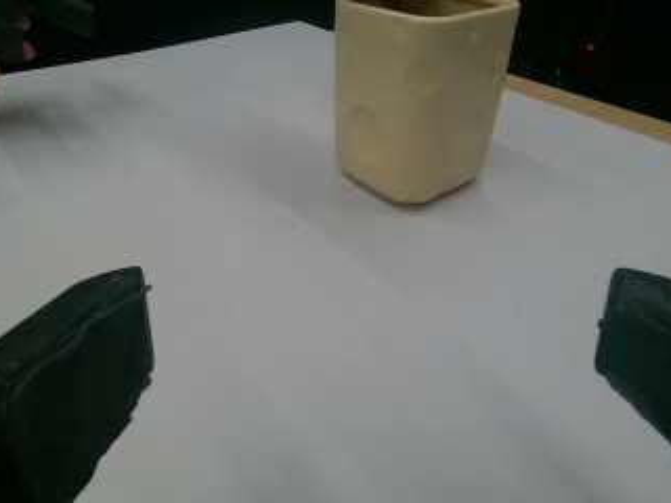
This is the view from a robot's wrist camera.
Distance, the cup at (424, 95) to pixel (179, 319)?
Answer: 6.5 inches
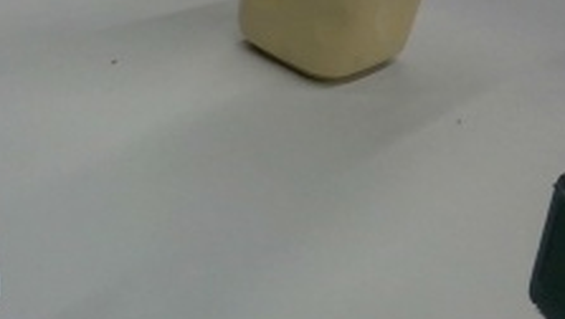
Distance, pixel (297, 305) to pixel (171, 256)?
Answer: 1.8 inches
